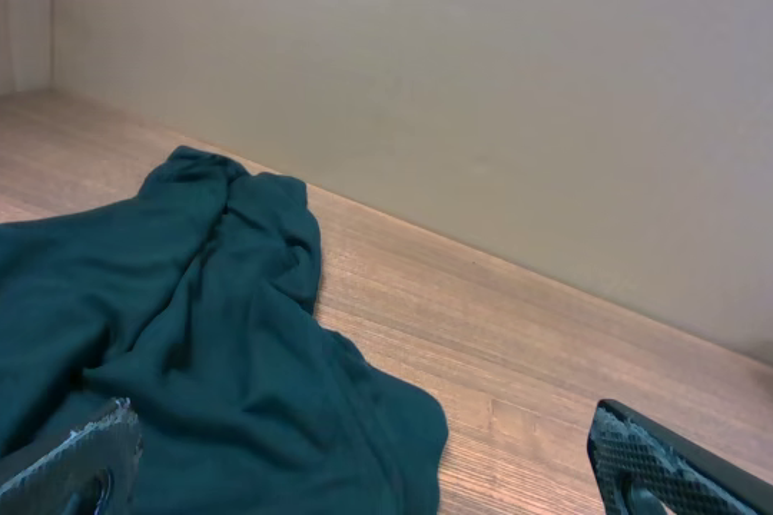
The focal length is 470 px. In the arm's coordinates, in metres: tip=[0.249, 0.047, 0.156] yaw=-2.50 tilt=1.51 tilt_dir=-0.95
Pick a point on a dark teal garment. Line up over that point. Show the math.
Dark teal garment: at (168, 329)
Where the gripper would land: below the image
Gap right in the image ≈ -0.084 m
Gap up in the image ≈ 0.163 m
Image right, in the arm's axes = (cos(yaw), sin(yaw)) = (cos(-2.50), sin(-2.50)) = (-0.801, -0.598)
Image up, in the arm's axes = (-sin(yaw), cos(yaw)) = (0.598, -0.801)
Move = gap right × image right + gap up × image up = -0.084 × (-0.801, -0.598) + 0.163 × (0.598, -0.801) = (0.165, -0.080) m
Goal = tip + move = (0.249, 0.047) + (0.165, -0.080) = (0.414, -0.033) m
Distance to move = √(0.165² + (-0.080)²) = 0.183 m
Lined up before the move (within 0.02 m)? 0.183 ≥ 0.02, so no
